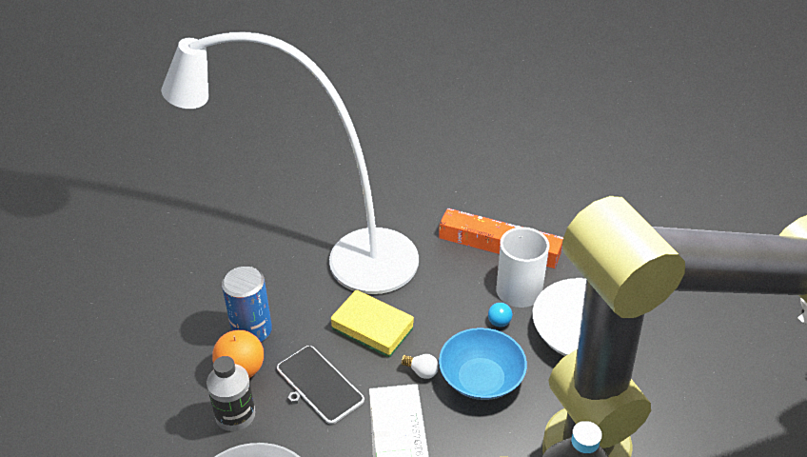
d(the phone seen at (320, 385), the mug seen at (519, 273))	0.37 m
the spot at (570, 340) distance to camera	1.46 m
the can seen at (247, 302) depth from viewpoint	1.39 m
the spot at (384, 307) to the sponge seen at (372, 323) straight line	0.04 m
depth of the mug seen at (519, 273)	1.47 m
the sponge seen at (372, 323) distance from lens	1.46 m
